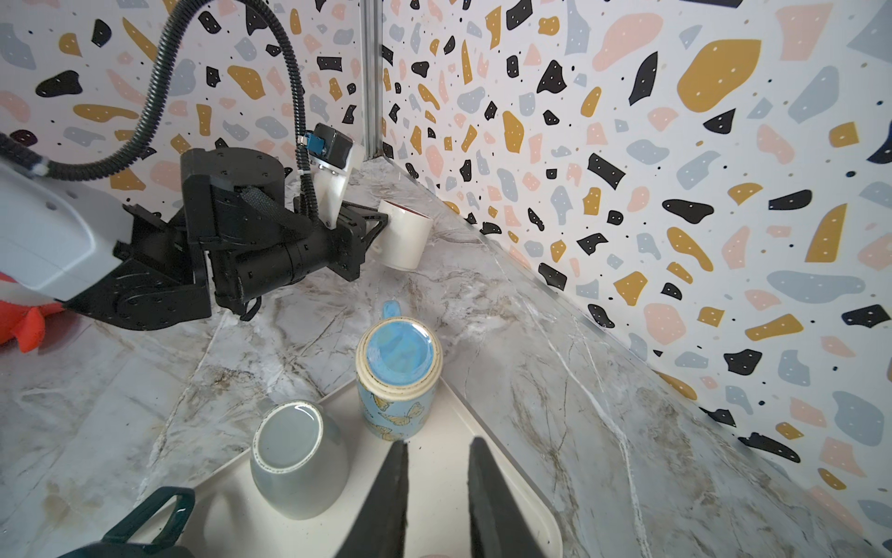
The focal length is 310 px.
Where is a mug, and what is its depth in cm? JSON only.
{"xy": [397, 351], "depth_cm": 30.1}
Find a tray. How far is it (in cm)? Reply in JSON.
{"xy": [233, 526], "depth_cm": 28.9}
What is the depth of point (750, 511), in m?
0.362
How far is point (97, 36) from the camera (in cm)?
42.4
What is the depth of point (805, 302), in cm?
34.0
